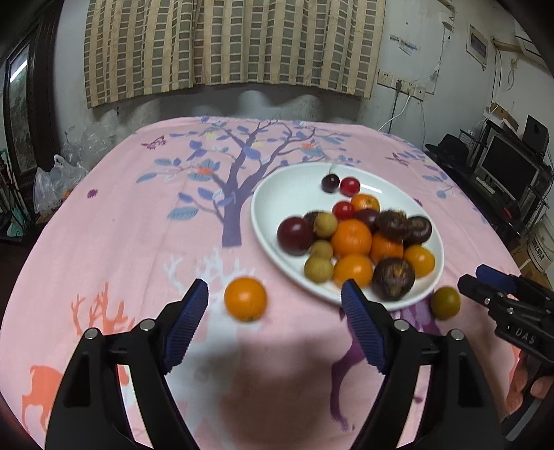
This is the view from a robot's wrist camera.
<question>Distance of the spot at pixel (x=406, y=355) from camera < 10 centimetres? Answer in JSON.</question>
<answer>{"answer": true}</answer>
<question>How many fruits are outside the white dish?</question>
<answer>two</answer>
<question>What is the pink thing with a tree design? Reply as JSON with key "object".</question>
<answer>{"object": "tablecloth"}</answer>
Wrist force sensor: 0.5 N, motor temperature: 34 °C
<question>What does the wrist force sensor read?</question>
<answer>0.5 N</answer>
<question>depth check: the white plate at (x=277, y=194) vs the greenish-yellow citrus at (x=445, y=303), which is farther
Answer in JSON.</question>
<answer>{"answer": "white plate"}</answer>
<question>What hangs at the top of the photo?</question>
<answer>a patterned curtain</answer>
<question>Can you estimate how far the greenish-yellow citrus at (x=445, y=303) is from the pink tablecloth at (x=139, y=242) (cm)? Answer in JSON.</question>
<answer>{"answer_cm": 35.7}</answer>
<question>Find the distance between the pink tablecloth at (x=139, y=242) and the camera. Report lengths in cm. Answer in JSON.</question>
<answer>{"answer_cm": 22.1}</answer>
